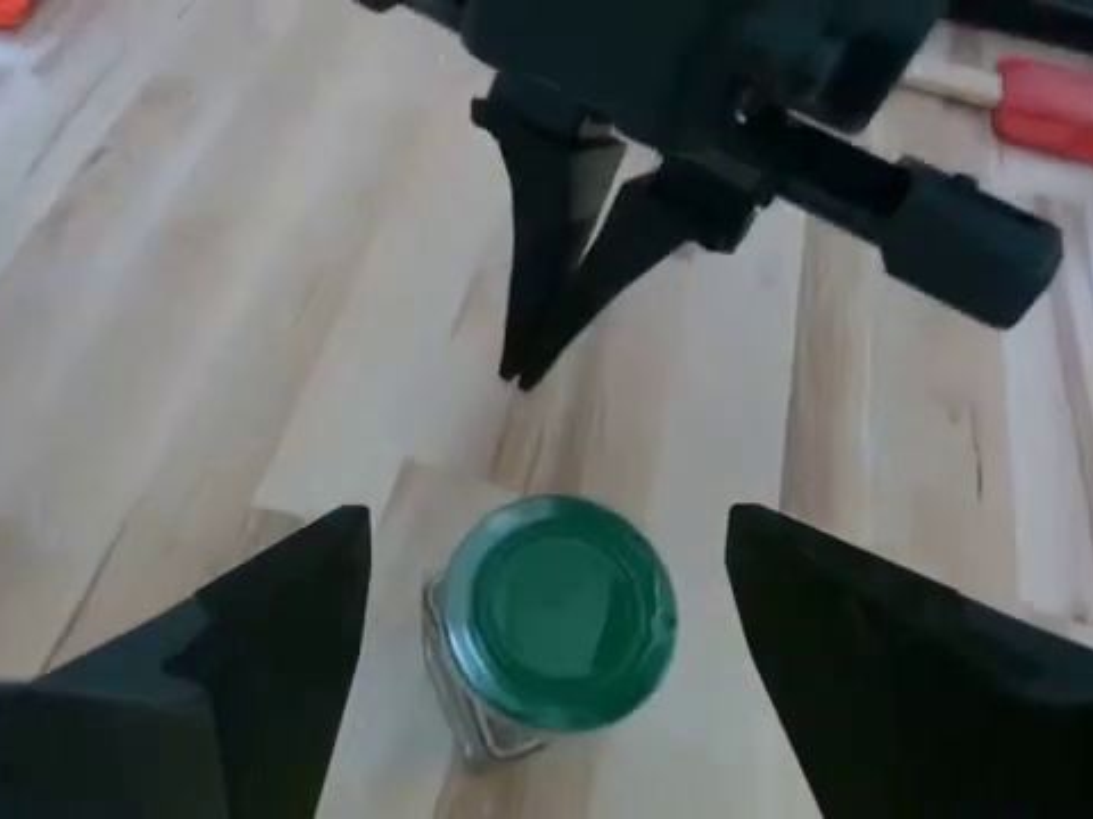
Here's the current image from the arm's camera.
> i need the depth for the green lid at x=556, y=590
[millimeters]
The green lid at x=556, y=590 sits about 140 millimeters away.
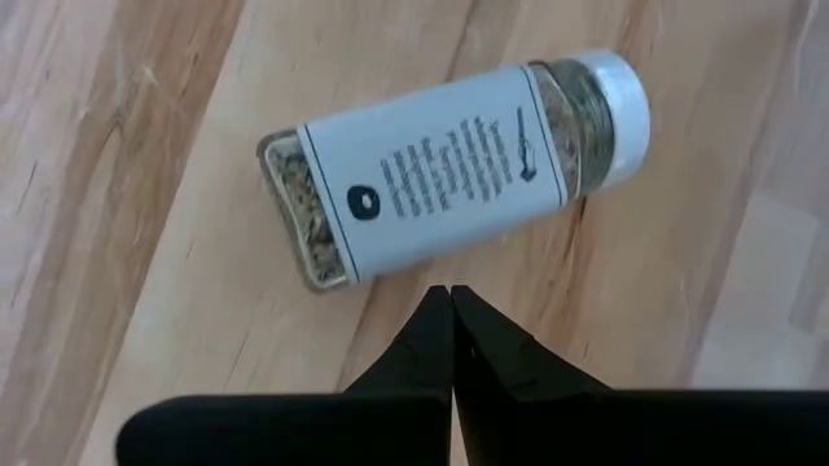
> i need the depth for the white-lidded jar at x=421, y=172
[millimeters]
The white-lidded jar at x=421, y=172 sits about 107 millimeters away.
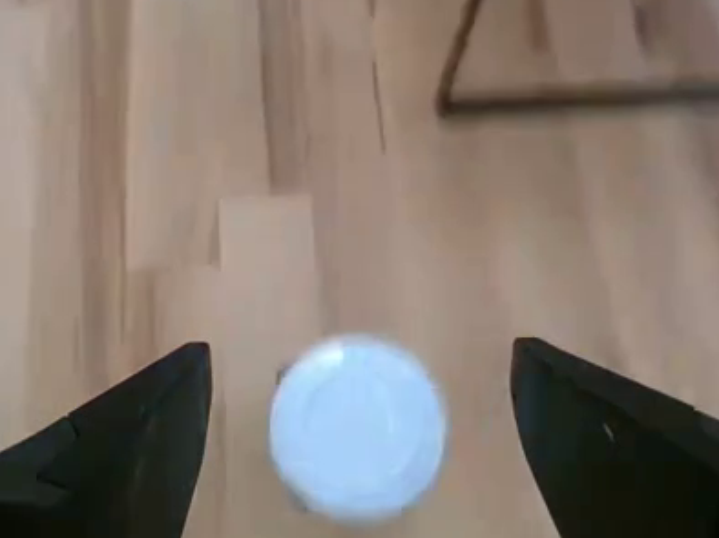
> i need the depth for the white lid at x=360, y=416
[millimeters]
The white lid at x=360, y=416 sits about 150 millimeters away.
